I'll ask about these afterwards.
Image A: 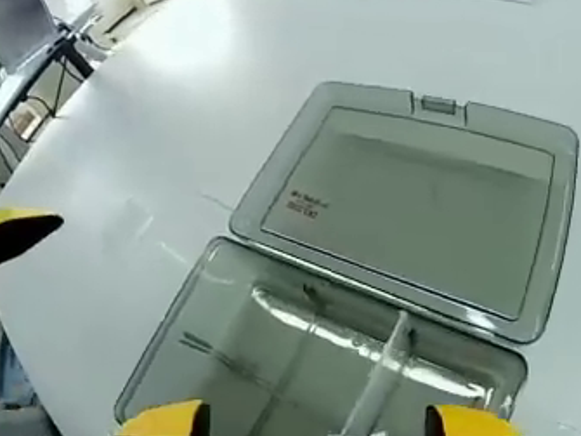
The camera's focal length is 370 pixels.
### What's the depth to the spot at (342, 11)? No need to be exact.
15 inches

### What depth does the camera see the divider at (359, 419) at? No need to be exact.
5 inches

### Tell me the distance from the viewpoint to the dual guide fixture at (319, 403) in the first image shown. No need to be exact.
7 inches

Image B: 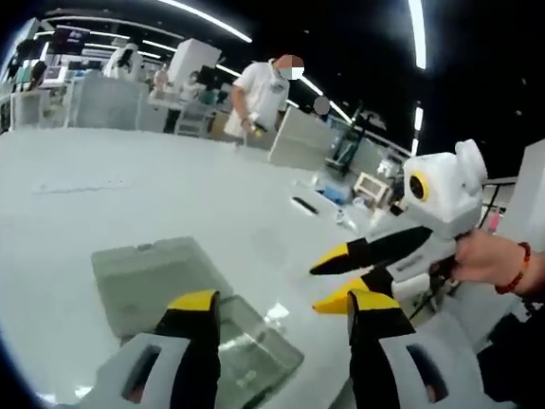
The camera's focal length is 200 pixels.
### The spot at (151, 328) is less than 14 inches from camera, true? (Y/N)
Y

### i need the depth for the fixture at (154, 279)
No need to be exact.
8 inches

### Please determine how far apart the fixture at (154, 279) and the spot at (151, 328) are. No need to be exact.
3 inches

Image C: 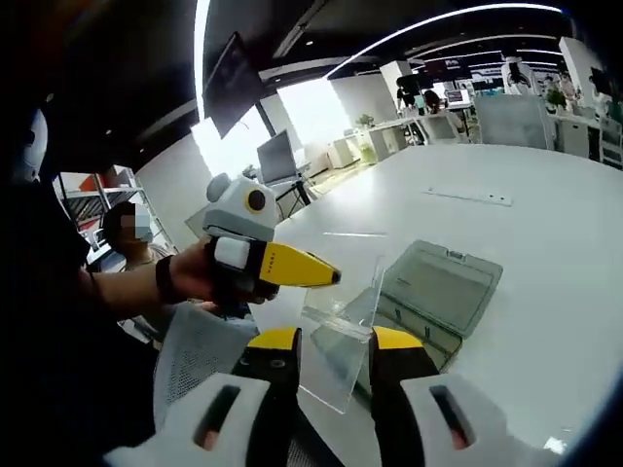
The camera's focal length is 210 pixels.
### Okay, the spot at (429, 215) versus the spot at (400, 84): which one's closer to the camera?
the spot at (429, 215)

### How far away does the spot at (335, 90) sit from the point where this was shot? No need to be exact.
175 inches

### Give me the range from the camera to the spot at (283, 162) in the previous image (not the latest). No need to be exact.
50 inches

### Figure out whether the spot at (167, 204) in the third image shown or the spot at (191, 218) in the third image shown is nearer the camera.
the spot at (191, 218) in the third image shown

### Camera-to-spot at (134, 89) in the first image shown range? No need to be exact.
19 inches

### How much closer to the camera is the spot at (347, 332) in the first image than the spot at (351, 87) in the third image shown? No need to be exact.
172 inches

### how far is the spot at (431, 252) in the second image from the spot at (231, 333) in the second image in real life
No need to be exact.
10 inches

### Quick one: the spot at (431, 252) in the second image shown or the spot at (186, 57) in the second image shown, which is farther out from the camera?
the spot at (186, 57) in the second image shown

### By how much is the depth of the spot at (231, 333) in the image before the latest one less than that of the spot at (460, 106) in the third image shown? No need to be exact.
68 inches

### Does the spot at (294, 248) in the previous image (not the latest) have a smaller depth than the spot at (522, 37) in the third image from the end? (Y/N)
N

